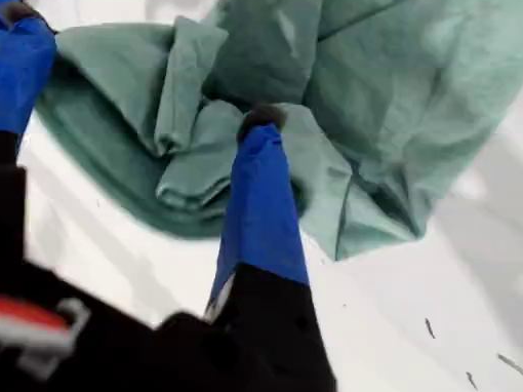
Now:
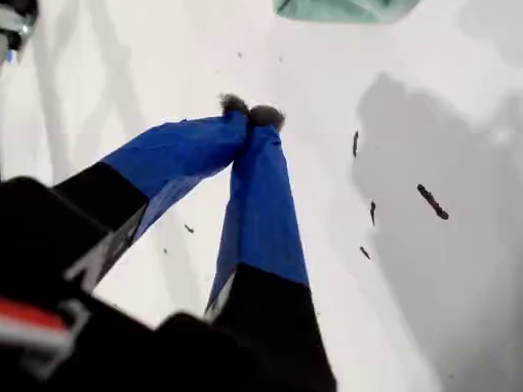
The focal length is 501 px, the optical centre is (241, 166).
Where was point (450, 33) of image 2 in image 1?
[484, 253]
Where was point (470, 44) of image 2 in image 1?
[502, 258]
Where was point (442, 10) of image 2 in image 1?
[472, 239]
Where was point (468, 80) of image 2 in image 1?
[511, 281]
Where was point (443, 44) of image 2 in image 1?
[483, 260]
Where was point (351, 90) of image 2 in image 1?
[425, 297]
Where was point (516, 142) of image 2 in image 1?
out of view
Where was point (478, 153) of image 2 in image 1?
out of view
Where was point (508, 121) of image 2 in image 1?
out of view
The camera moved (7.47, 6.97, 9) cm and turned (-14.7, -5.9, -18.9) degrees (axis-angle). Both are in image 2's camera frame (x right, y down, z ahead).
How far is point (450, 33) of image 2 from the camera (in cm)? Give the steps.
Same point in image 1: (484, 253)
Lens distortion: small
Without the rotation = (484, 253) rotated by (14.7, 5.9, 18.9) degrees = (519, 211)
Parallax in y = 211 − 33 = 178 px
Pixels from centre = 211 − 166 = 45 px
Depth = (focal length × move down − pixels from centre × move ahead) ÷ parallax = (501 × 6.97 − 45 × 9) ÷ 178 = (3491.97 − 405) ÷ 178 = 3086.97 ÷ 178 = 17.3 cm
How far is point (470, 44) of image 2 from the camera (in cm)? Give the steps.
Same point in image 1: (502, 258)
Lens distortion: small
Without the rotation = (502, 258) rotated by (14.7, 5.9, 18.9) degrees = (535, 222)
Parallax in y = 222 − 44 = 178 px
Pixels from centre = 222 − 166 = 56 px
Depth = (focal length × move down − pixels from centre × move ahead) ÷ parallax = (501 × 6.97 − 56 × 9) ÷ 178 = (3491.97 − 504) ÷ 178 = 2987.97 ÷ 178 = 16.8 cm
